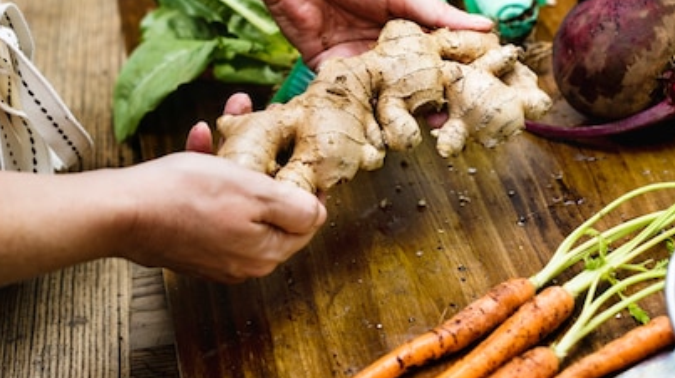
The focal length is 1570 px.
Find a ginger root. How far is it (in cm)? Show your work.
Position in the image: (387, 107)
Opposite edges: (220, 151), (531, 71)
Apparent size = sqrt((531 - 220)^2 + (151 - 71)^2) = 321 px
Actual size: about 19.2 cm
Distance from the camera = focal length * actual size / apparent size = 1570 * 19.2 / 321 = 93.9 cm
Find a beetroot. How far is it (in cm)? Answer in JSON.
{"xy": [657, 74], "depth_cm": 100.6}
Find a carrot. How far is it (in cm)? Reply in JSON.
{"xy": [593, 370], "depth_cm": 86.4}
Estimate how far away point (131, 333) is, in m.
0.948
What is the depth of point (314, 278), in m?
0.948
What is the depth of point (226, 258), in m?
0.848
